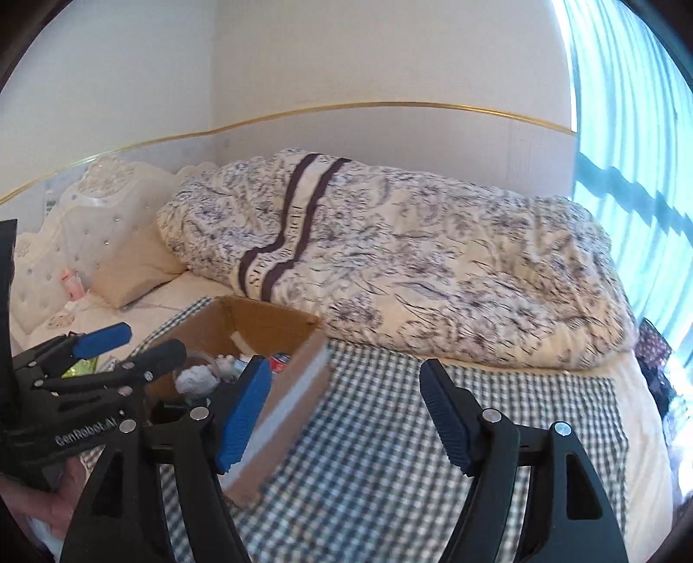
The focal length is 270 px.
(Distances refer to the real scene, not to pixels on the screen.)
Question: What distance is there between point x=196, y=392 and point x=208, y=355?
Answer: It's about 8.2 cm.

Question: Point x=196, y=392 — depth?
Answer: Somewhere near 34.2 cm.

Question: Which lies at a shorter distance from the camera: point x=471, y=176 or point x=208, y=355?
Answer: Point x=208, y=355 is closer to the camera.

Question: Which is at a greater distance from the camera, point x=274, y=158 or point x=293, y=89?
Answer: Point x=293, y=89 is farther.

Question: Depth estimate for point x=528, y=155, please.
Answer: I'd estimate 84.9 cm.

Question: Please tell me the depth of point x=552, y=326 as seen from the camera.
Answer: 40.5 cm.

